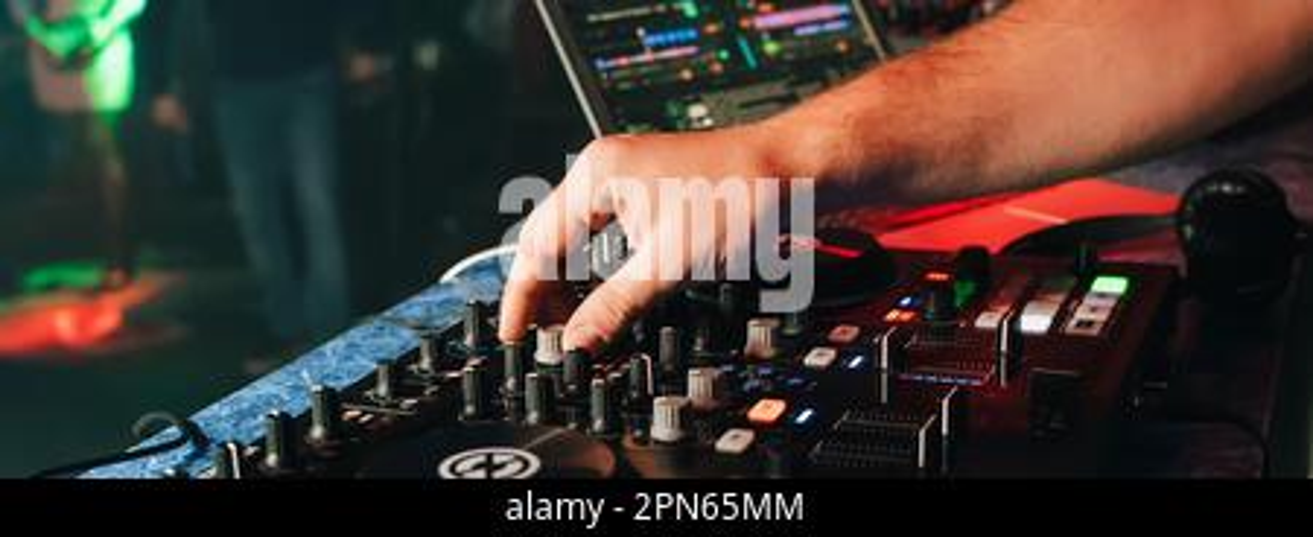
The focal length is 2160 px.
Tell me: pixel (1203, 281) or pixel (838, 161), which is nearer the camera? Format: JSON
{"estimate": "pixel (838, 161)"}

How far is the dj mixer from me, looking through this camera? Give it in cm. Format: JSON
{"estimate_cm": 87.9}

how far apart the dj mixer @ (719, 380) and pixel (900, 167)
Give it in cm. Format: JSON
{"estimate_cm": 16.1}

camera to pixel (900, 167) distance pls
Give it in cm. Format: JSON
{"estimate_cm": 98.0}

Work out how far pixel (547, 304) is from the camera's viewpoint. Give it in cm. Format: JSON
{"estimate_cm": 99.9}

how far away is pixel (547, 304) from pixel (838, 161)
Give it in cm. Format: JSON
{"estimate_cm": 15.1}

